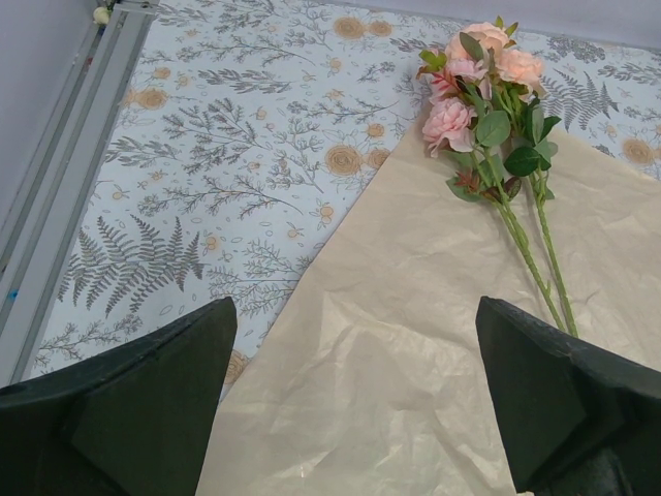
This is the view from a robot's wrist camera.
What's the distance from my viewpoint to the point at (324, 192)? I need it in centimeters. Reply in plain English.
Measured from the camera, the point at (324, 192) is 46.3 cm away.

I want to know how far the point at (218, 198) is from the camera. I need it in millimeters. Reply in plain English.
The depth of the point at (218, 198) is 455 mm.

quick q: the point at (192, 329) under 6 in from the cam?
yes

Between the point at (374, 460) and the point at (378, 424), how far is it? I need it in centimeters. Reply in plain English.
The vector from the point at (378, 424) to the point at (374, 460) has a length of 2.8 cm.

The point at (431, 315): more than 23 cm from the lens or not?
yes

